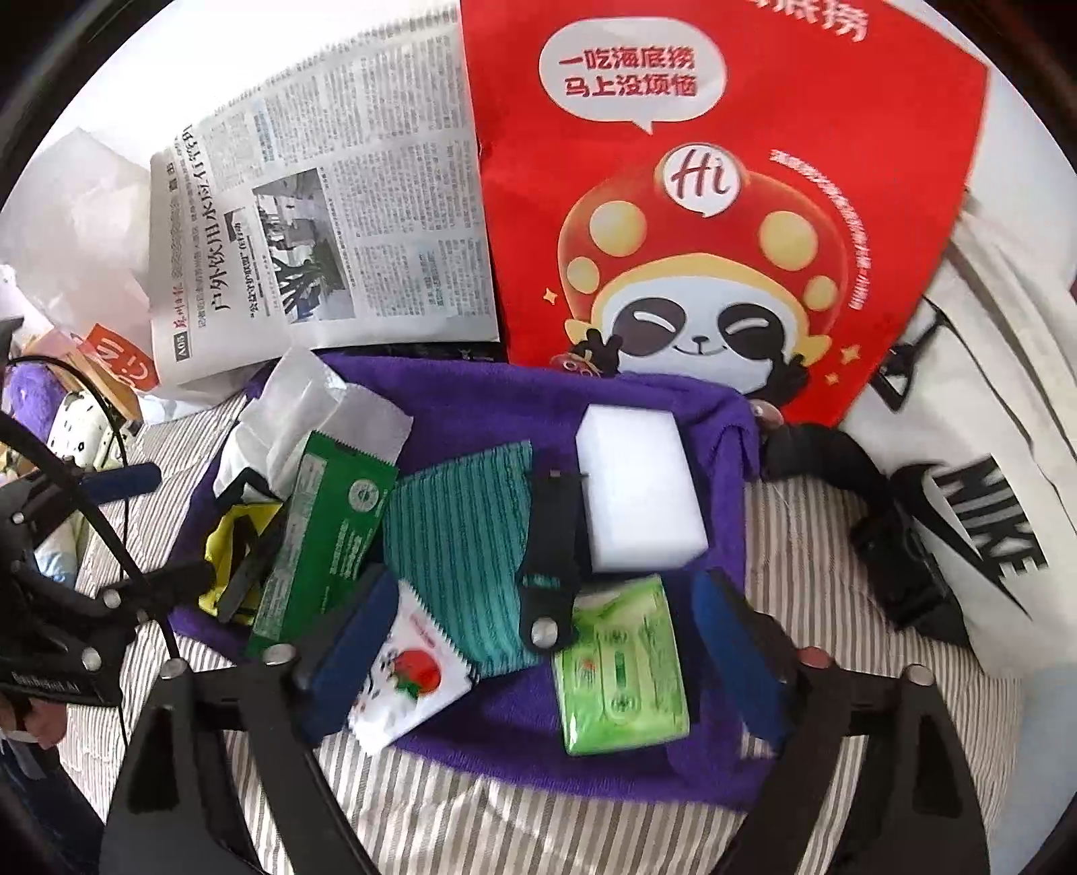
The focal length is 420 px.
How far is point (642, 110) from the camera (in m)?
0.119
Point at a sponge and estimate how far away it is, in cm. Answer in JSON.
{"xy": [645, 521], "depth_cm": 18.7}
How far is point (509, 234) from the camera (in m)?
0.184
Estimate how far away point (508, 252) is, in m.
0.193
